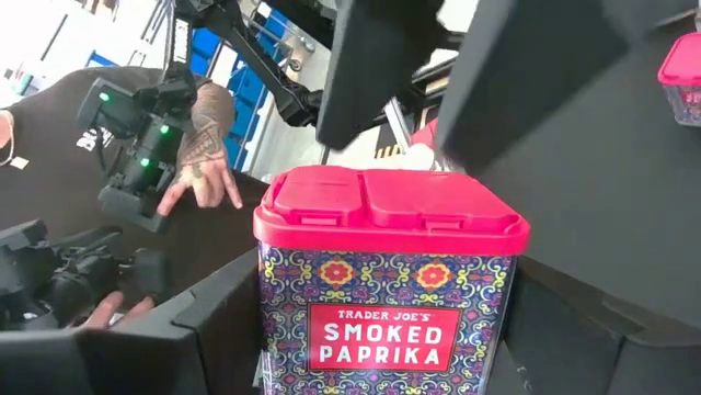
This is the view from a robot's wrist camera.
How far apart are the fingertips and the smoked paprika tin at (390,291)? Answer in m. 0.03 m
